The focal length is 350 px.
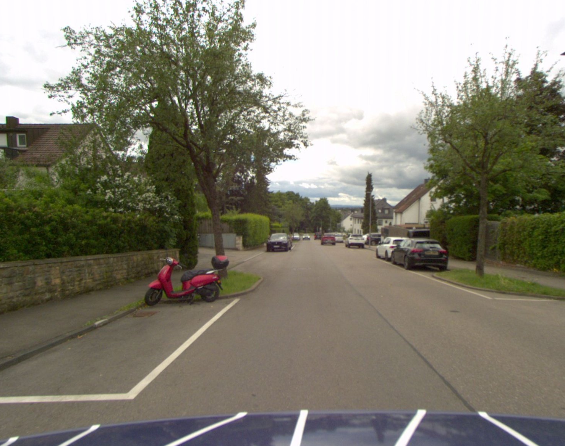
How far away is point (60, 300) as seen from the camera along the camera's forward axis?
324 inches

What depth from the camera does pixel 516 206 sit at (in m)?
24.7

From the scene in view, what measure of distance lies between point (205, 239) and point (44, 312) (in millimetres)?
22502

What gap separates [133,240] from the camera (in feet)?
39.4

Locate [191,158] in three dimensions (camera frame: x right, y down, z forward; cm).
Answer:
(-255, -181, 1020)

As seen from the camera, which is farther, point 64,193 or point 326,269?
point 326,269

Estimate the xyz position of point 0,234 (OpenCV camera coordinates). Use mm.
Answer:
(-5393, 231, 7078)

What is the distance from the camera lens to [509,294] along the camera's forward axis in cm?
911

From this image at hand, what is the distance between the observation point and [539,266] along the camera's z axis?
13.3 metres

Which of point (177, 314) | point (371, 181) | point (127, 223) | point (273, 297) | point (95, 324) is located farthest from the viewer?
point (371, 181)

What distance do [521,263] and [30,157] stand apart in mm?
32803

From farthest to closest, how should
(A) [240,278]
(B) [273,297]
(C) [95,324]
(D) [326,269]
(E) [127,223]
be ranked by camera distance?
(D) [326,269]
(A) [240,278]
(E) [127,223]
(B) [273,297]
(C) [95,324]

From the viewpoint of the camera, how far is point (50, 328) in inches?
251

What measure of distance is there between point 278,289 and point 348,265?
8.90 metres

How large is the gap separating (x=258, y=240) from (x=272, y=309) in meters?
26.6

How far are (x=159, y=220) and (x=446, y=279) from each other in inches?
465

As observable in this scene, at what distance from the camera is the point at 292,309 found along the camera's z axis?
26.1 ft

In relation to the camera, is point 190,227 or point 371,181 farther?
point 371,181

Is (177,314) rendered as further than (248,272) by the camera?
No

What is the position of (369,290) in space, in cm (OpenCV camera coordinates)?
(275, 212, 1062)

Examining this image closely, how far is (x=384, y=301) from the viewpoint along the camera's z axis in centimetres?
865

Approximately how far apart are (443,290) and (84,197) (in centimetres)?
1286

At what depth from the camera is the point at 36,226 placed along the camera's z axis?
7.88 metres
